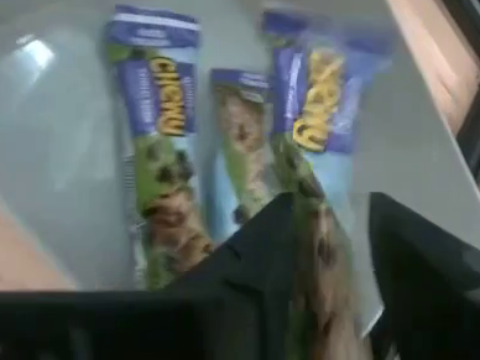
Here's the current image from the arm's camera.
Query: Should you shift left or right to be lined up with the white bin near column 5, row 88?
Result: Left.
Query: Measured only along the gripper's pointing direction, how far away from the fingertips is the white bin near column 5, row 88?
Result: 0.05 m.
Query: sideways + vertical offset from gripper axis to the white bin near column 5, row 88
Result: Left 0.12 m / up 0.02 m.
